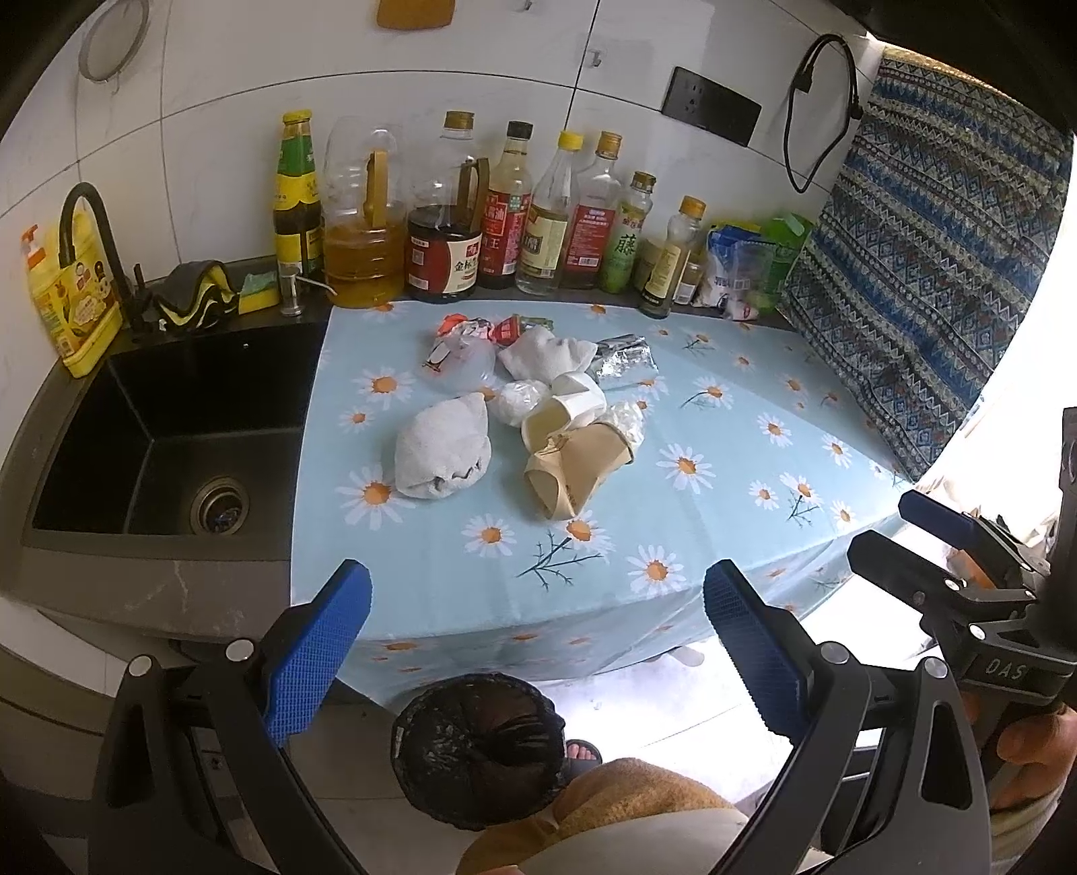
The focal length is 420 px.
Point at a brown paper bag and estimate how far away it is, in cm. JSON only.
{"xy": [577, 460], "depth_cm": 33.0}
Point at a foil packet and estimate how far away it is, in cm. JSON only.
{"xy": [622, 363], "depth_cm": 43.4}
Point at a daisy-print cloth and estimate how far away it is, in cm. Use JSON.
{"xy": [760, 466], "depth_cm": 44.5}
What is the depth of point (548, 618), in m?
0.29
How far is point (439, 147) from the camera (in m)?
0.39
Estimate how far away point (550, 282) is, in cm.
56.4
